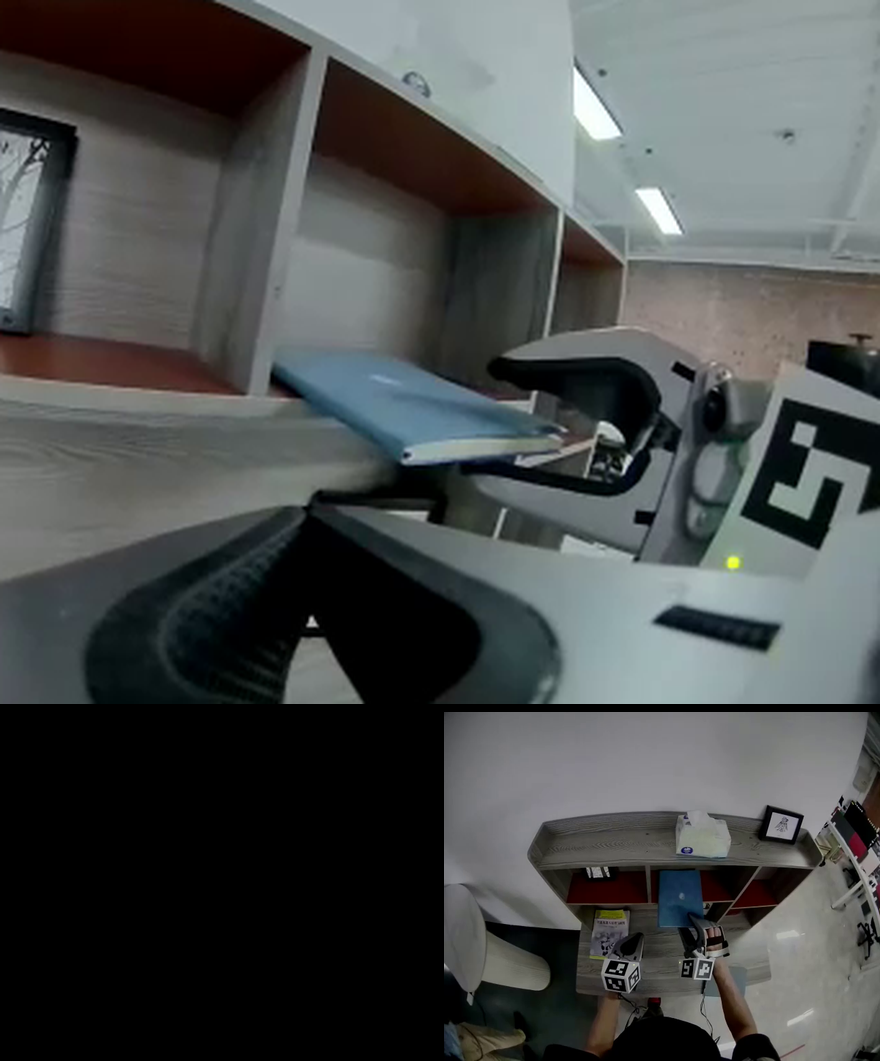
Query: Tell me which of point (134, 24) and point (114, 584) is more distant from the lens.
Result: point (134, 24)
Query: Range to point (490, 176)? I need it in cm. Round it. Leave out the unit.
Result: 35
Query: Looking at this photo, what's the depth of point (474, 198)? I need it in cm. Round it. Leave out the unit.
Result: 42
